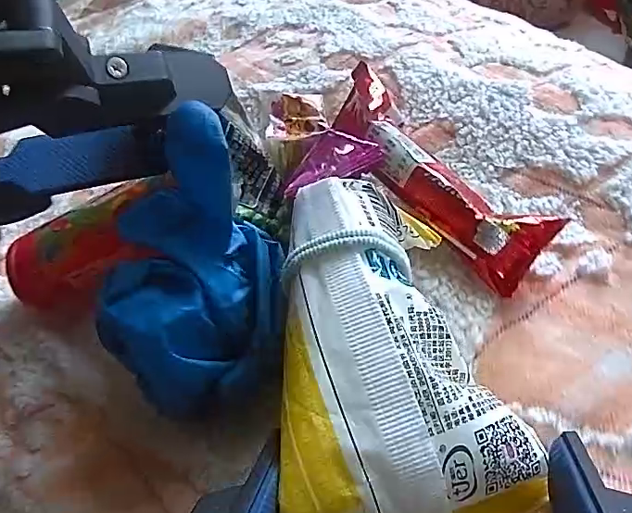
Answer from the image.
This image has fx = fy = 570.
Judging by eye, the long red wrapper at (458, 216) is 15.9 cm from the camera.
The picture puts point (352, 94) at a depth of 20.8 cm.
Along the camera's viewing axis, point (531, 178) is 18.1 cm out.
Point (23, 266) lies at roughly 19.2 cm from the camera.
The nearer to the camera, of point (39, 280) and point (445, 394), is point (445, 394).
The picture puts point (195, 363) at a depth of 13.4 cm.
